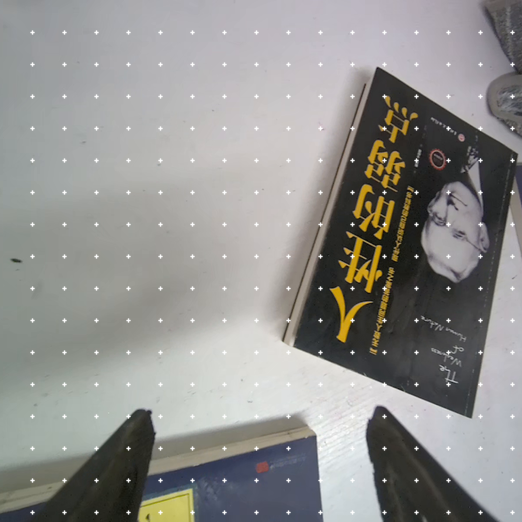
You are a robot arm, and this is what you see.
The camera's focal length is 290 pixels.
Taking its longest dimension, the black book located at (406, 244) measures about 8 in.
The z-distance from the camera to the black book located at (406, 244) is 8 in.
